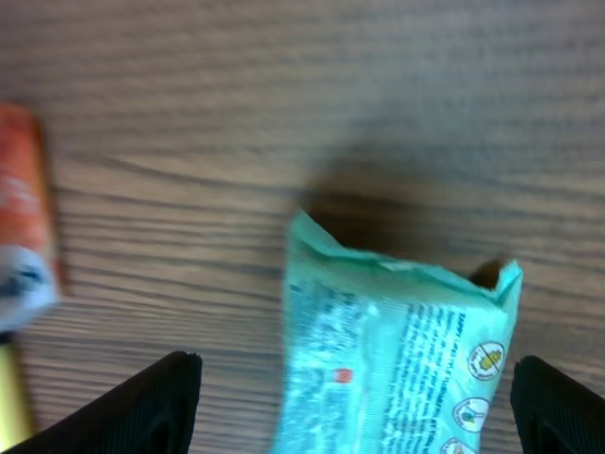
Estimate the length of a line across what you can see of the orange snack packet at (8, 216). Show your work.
Real span ≈ 7.8 cm
Edges: (8, 105), (8, 329)
Span in pixels = 329 - 105 = 224 px
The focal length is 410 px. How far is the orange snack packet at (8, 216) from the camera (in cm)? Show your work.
Depth = focal length * real span / span in pixels = 410 * 7.8 / 224 = 14.3 cm
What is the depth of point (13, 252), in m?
0.14
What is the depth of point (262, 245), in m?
0.15
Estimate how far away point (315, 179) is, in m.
0.15
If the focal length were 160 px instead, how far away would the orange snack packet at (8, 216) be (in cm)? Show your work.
Depth = focal length * real span / span in pixels = 160 * 7.8 / 224 = 5.6 cm
